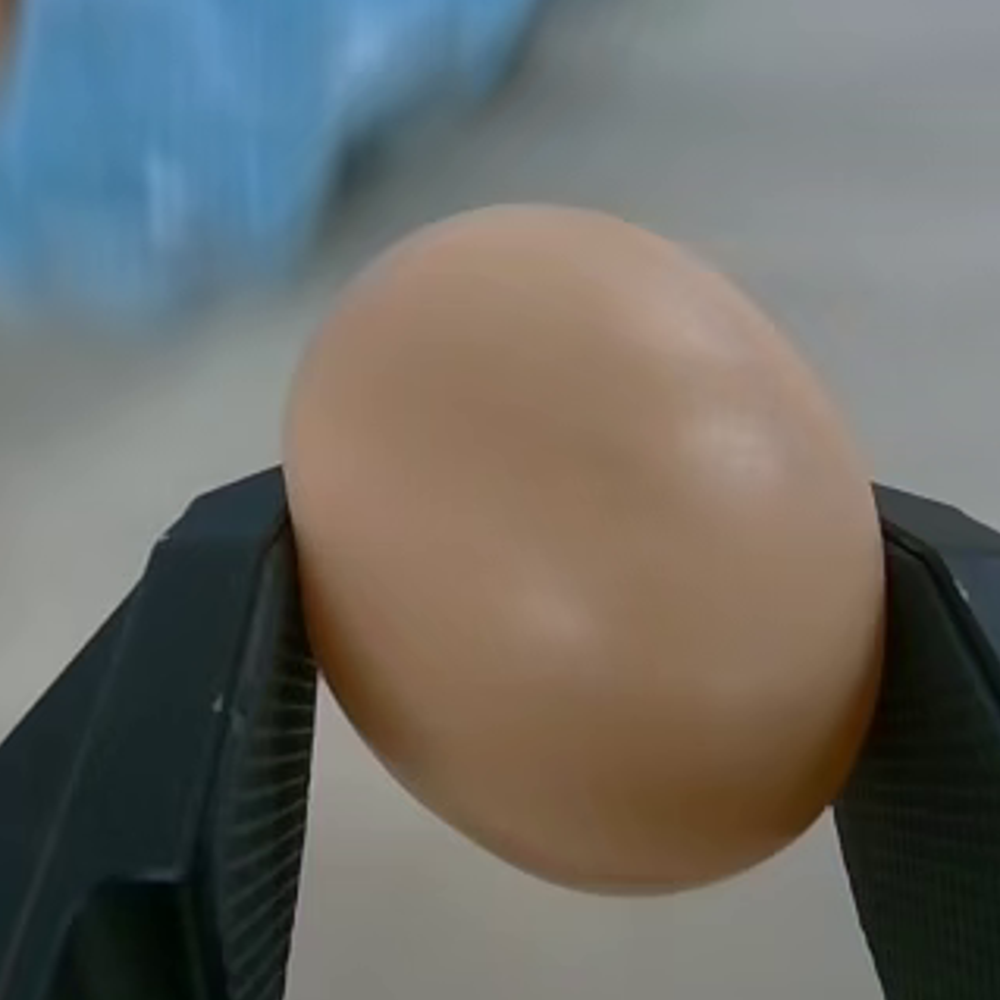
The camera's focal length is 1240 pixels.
How far back from the lens is the egg at <581, 487>?
(A) 0.077m (B) 0.188m (C) 0.121m (D) 0.050m
A

the egg at <581, 487> how wide
(A) 0.283m (B) 0.145m (C) 0.038m (D) 0.075m
C

